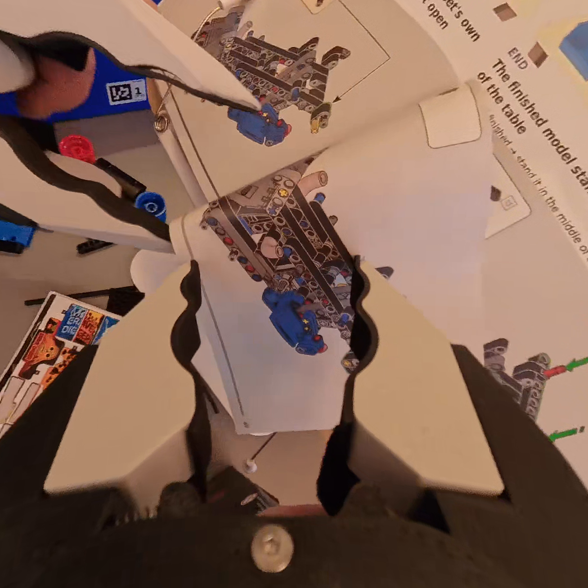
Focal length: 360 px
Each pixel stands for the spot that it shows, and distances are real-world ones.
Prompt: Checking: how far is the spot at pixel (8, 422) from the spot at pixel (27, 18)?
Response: ~0.301 metres

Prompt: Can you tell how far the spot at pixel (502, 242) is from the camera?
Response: Around 0.156 metres.

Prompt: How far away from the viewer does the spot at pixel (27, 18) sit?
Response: About 0.113 metres from the camera.

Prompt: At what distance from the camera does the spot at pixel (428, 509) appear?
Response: The spot at pixel (428, 509) sits about 0.063 metres away.

